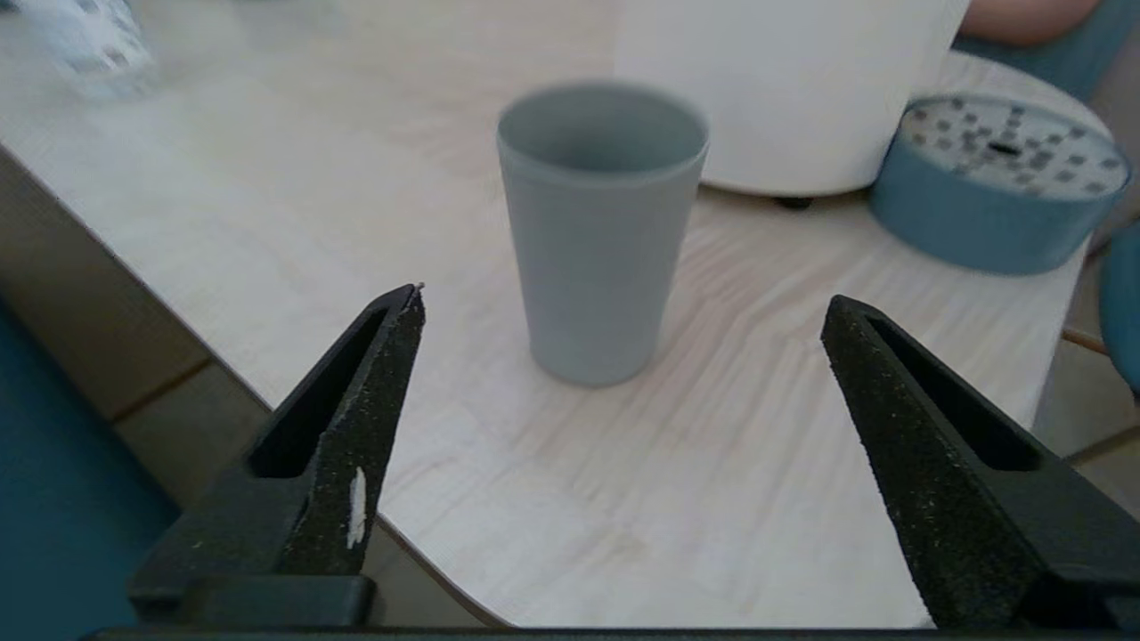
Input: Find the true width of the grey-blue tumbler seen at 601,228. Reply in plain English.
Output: About 7.3 cm, judging by the image.
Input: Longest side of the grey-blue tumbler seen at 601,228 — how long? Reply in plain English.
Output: It's about 13.7 cm long.
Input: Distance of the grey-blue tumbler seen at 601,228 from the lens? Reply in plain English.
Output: I'd say 21.6 cm.
